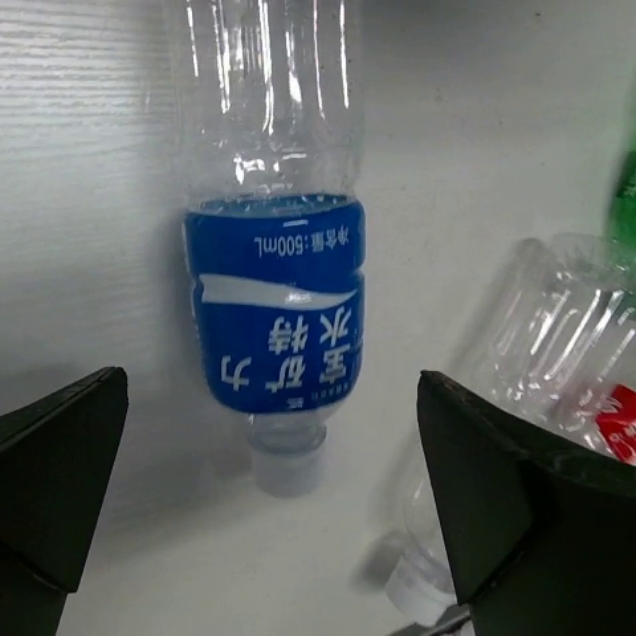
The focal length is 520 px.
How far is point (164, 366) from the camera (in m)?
0.215
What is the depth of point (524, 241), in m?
0.287
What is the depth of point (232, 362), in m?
0.172
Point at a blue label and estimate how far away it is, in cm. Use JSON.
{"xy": [278, 278], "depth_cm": 15.9}
